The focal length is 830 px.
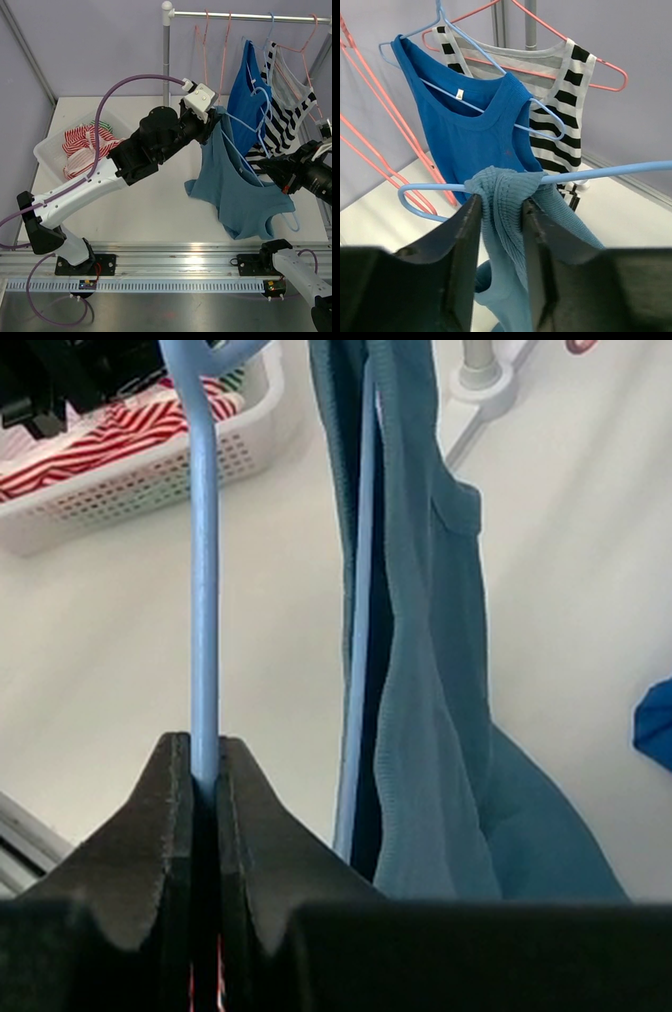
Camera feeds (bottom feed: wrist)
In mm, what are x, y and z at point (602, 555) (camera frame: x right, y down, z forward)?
(200, -92, 658)

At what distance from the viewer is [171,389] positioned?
712 millimetres

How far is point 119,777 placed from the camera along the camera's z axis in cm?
65.7

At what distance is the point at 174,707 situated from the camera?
675 millimetres

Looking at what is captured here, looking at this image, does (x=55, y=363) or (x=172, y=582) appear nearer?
(x=55, y=363)

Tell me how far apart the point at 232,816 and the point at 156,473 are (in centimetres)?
65.3

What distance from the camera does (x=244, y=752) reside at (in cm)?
12.8

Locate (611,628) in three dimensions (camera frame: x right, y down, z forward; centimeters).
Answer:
(19.6, -3.4, 62.9)

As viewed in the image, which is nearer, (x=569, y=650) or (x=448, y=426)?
(x=569, y=650)

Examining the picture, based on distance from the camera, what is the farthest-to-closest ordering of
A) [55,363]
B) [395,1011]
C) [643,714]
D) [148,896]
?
[643,714], [55,363], [148,896], [395,1011]

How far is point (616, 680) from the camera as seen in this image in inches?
24.07

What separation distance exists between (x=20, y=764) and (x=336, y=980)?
0.706 meters

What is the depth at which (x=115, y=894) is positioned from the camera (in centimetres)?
7.5

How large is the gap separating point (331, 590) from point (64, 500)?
24.9 cm

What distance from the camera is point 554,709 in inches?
24.05

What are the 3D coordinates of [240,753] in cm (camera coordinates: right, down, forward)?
(-1.5, 1.2, 12.8)

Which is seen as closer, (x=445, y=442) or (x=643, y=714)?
(x=643, y=714)

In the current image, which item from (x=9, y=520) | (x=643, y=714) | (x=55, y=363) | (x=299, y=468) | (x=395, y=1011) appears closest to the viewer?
(x=395, y=1011)

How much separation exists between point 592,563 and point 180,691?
33.6 centimetres

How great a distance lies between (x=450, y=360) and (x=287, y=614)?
0.298m

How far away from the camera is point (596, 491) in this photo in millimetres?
684

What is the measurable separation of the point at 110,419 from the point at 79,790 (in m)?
0.326

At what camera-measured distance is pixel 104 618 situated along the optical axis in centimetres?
73.2
